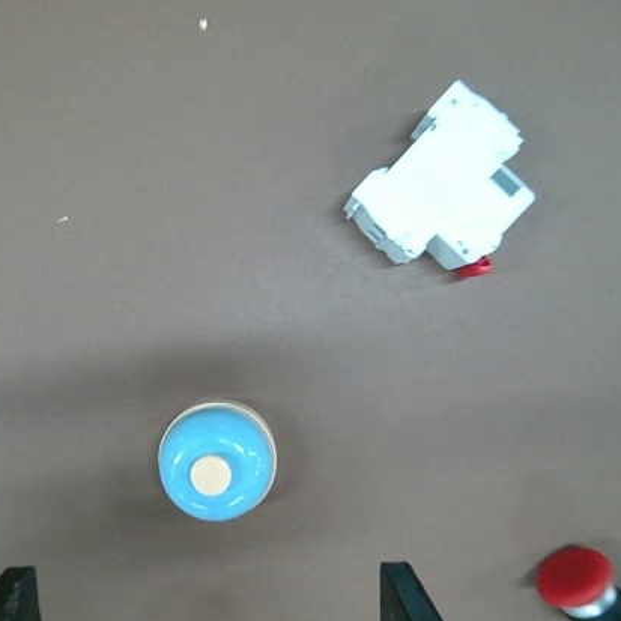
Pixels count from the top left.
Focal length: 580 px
- the red-capped push button @ (588, 588) left-right relation to gripper: right
- TCP approach distance the red-capped push button @ (588, 588): 0.116 m
